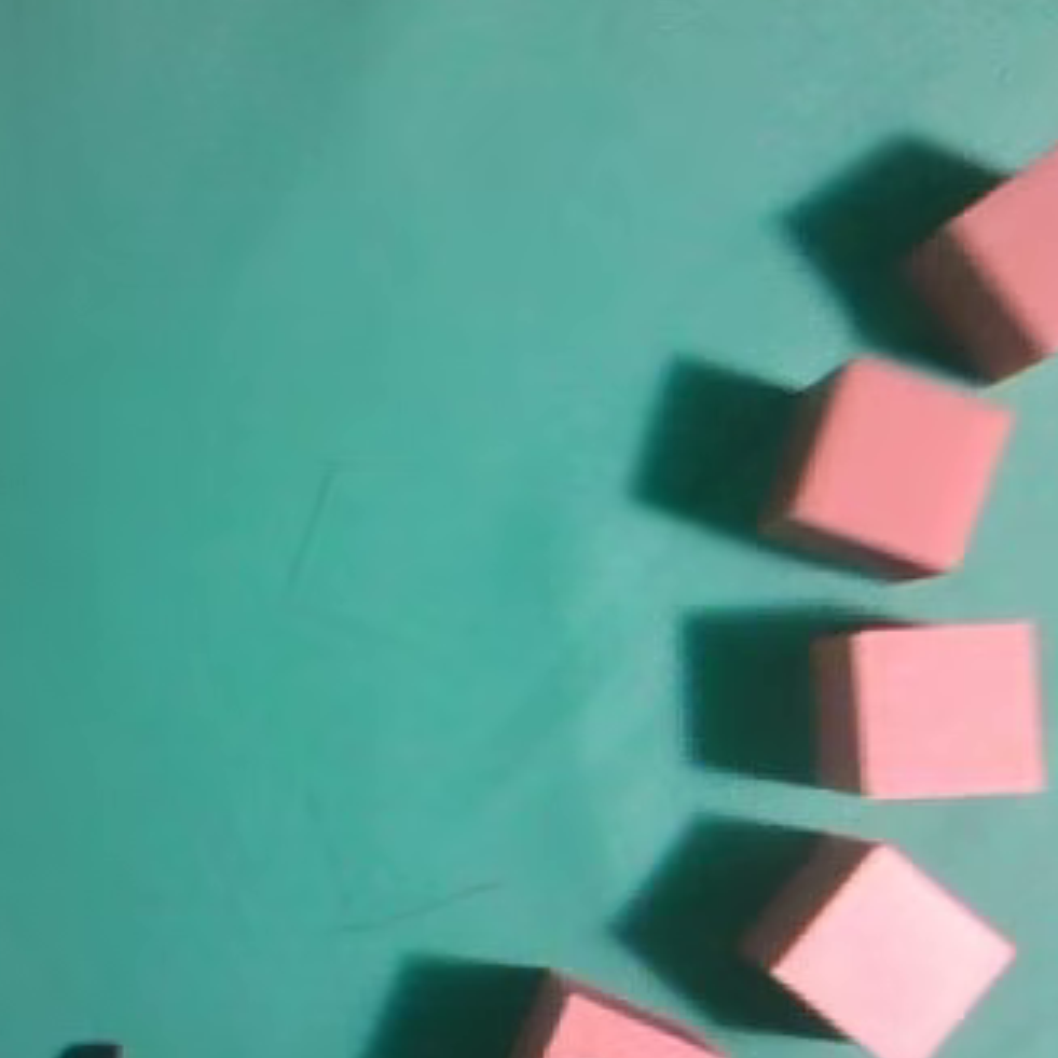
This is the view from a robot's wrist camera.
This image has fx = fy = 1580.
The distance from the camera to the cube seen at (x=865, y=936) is 27.5 cm.
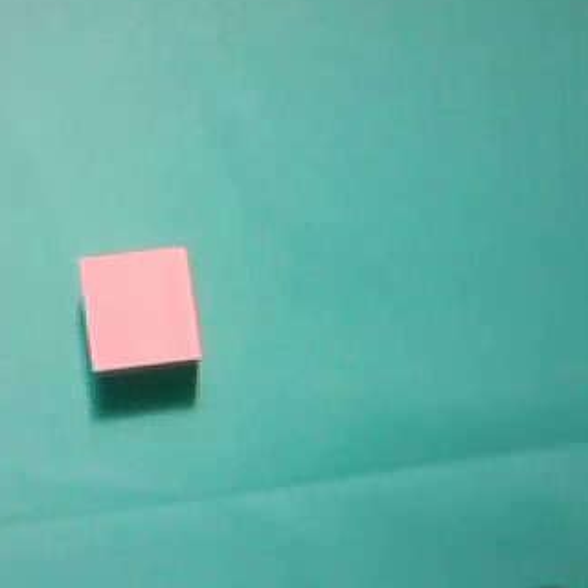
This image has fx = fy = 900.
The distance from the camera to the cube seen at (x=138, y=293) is 23.9 cm.
